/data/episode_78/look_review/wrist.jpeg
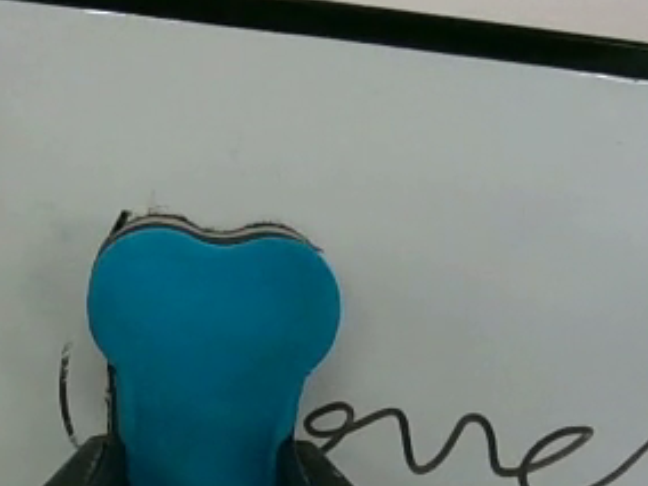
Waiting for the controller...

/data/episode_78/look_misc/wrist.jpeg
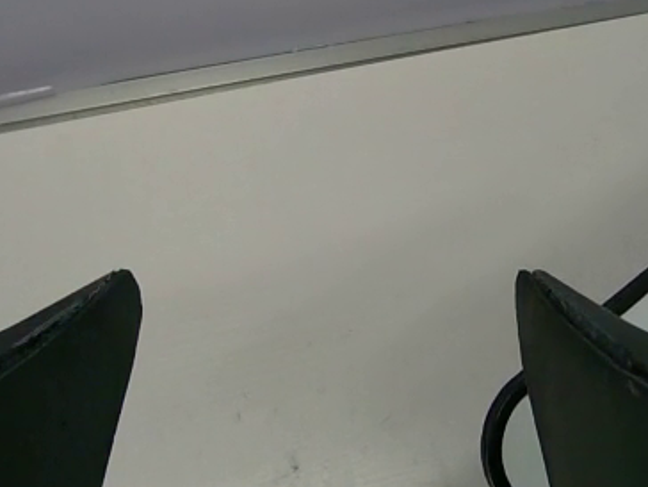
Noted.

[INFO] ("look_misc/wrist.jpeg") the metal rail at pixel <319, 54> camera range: 56.9 centimetres.
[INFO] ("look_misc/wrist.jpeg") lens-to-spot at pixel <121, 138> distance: 52.0 centimetres.
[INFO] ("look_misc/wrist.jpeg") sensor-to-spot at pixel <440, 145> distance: 51.8 centimetres.
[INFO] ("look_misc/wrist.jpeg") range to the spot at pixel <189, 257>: 47.1 centimetres.
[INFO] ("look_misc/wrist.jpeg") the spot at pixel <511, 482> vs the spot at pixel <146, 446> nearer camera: The spot at pixel <511, 482>.
